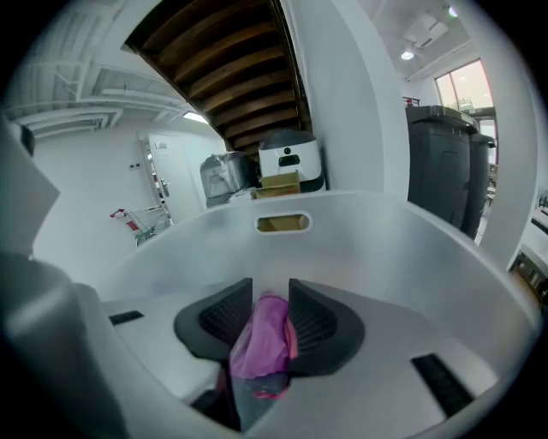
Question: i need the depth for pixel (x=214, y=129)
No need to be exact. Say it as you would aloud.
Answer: One thousand five hundred eighty-nine millimetres.

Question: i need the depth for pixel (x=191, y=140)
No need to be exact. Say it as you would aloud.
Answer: Two thousand five hundred eighty-nine millimetres.

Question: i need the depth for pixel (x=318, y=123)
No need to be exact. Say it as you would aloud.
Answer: One thousand one hundred thirty-eight millimetres.

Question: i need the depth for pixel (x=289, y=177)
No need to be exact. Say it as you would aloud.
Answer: Nine hundred thirty-one millimetres.

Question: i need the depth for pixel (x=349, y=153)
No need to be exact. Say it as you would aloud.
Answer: Five hundred nineteen millimetres.

